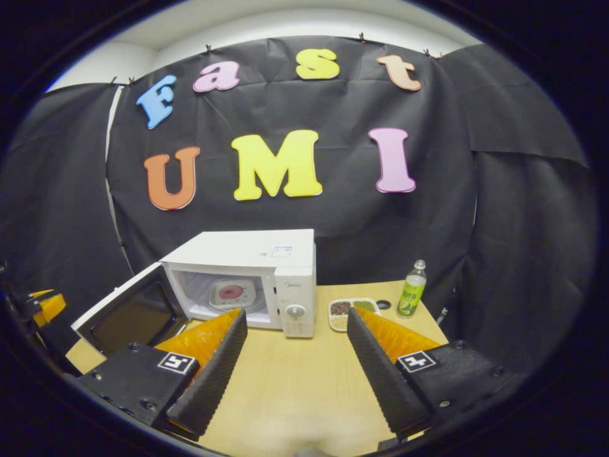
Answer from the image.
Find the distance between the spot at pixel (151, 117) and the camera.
63.5 centimeters
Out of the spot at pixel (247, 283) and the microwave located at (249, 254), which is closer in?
The microwave located at (249, 254)
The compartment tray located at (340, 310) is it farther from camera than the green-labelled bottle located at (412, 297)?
Yes
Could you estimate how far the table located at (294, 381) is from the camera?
33.2 centimeters
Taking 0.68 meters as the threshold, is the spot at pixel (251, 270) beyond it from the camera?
No
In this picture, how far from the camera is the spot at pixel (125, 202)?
74.7 centimeters
